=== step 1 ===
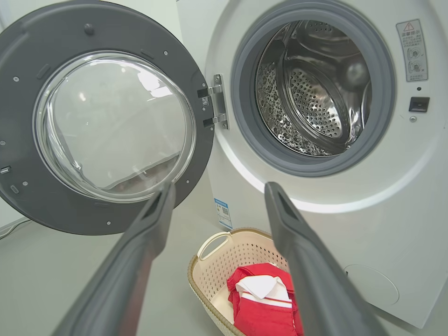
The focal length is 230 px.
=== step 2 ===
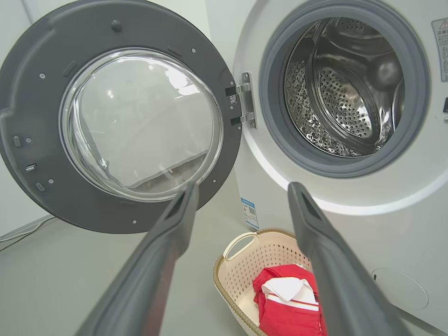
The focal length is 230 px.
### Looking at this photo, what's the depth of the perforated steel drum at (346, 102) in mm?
The perforated steel drum at (346, 102) sits about 481 mm away.

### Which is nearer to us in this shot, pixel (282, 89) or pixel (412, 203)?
Pixel (412, 203), it seems.

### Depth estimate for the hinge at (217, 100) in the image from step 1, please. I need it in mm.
597 mm or so.

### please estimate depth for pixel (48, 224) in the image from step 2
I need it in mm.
It's about 1157 mm away.

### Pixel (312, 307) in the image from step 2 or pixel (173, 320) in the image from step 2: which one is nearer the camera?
Pixel (312, 307) in the image from step 2 is the nearer one.

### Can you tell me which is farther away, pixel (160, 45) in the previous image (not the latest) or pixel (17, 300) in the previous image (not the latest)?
Pixel (17, 300) in the previous image (not the latest) is deeper.

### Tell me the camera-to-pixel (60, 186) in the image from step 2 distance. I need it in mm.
394 mm, roughly.

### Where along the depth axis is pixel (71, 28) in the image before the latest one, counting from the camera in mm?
Pixel (71, 28) in the image before the latest one sits about 365 mm away.

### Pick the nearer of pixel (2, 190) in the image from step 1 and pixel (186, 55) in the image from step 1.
Should be pixel (2, 190) in the image from step 1.

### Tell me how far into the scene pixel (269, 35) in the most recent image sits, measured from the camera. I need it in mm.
Maybe 482 mm.

